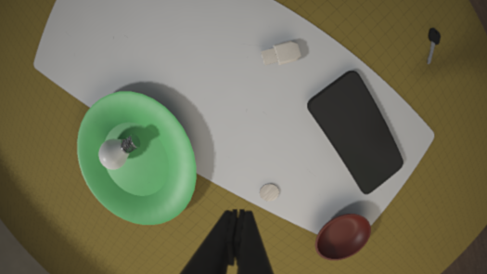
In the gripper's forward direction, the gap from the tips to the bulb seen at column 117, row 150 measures 12.2 cm.
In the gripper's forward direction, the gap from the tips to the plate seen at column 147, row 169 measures 15.2 cm.
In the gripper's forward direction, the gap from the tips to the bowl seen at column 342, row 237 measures 16.2 cm.
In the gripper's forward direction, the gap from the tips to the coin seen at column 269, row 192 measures 16.0 cm.
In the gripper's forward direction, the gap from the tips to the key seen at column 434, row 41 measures 16.3 cm.
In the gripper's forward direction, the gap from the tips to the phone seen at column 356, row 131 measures 15.5 cm.
